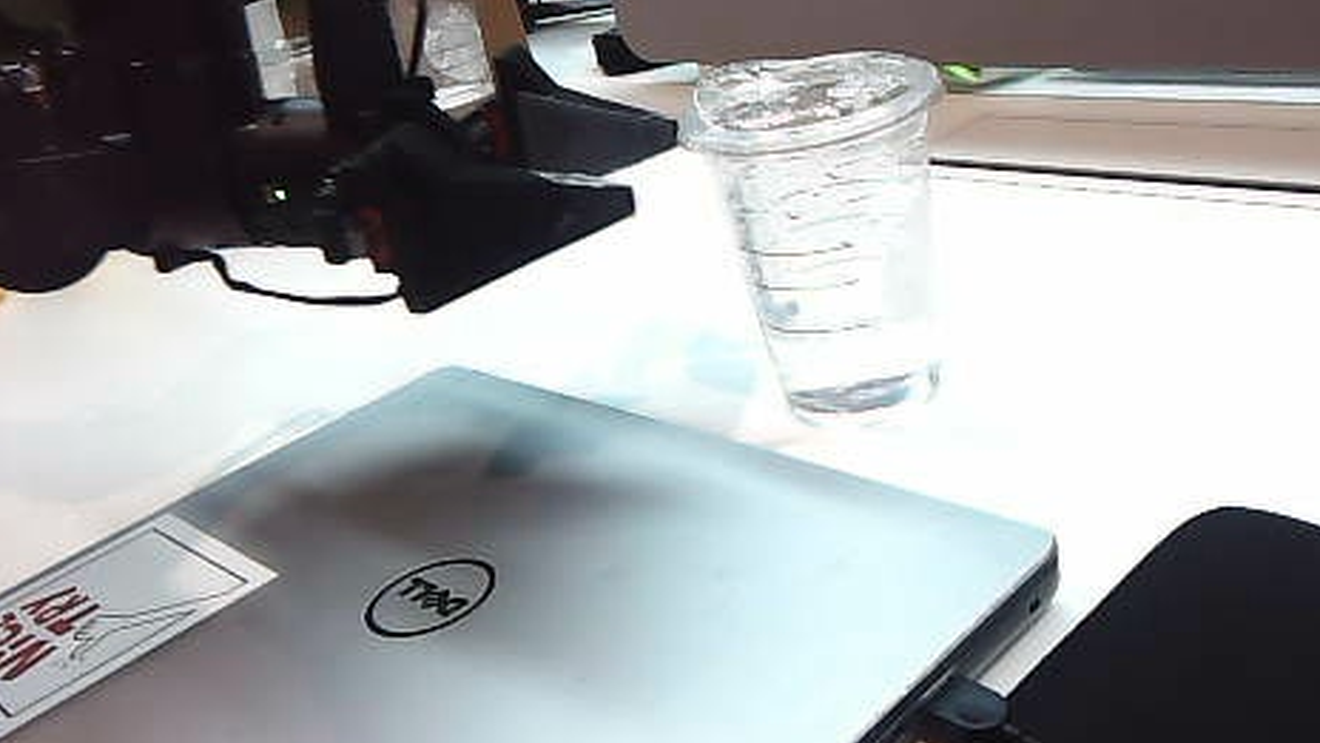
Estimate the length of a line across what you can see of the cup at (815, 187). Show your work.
Real size ≈ 13.4 cm
Edges: (806, 59), (834, 420)
Size in the image = √((834 − 806)² + (420 − 59)²) = 362 px
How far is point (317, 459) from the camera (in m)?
0.51
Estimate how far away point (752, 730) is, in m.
0.32
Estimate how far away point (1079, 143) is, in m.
0.75
